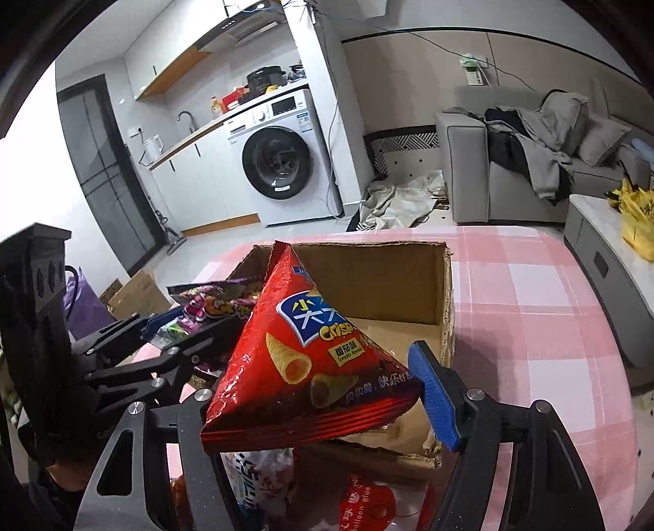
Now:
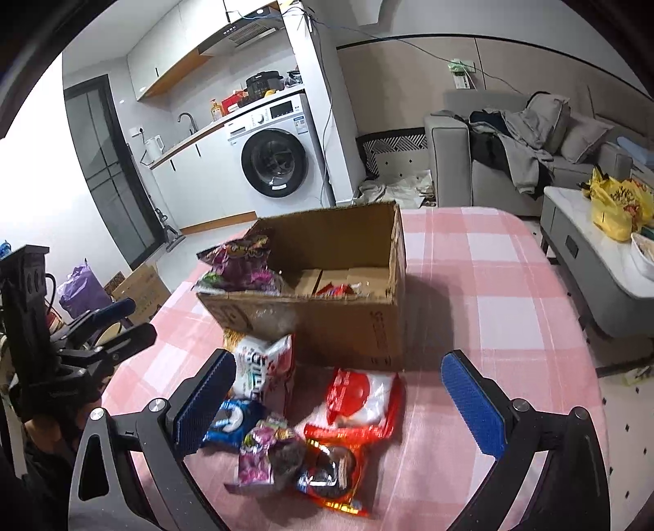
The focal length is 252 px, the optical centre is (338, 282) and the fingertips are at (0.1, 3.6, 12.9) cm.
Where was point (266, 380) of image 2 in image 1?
[261, 494]
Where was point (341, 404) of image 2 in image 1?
[359, 526]
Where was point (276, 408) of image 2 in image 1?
[277, 512]
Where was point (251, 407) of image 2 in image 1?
[249, 512]
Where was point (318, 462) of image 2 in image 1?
out of view
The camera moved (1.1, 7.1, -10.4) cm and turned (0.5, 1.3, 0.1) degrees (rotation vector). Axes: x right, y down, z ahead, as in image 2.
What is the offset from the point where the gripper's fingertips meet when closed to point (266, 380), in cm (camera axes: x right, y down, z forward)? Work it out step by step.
Same point in image 1: (261, 494)
Lens distortion: too large to triangulate
Depth by eye ≈ 24.0 cm
Right of the camera ≈ -7.5 cm
Down from the camera ≈ 10.3 cm
Offset = (right, down, depth) − fingertips = (-7.5, 10.3, 24.0) − (0.1, 3.6, 12.9) = (-7.6, 6.7, 11.1) cm
Would closing now pinch that exact spot? no
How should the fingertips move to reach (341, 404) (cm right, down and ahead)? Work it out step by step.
Same point in image 1: (359, 526)
Lens distortion: too large to triangulate
Depth by eye ≈ 23.0 cm
Right of the camera ≈ 0.3 cm
Down from the camera ≈ 12.3 cm
Offset = (right, down, depth) − fingertips = (0.3, 12.3, 23.0) − (0.1, 3.6, 12.9) = (0.2, 8.7, 10.1) cm
Would closing now pinch that exact spot? no
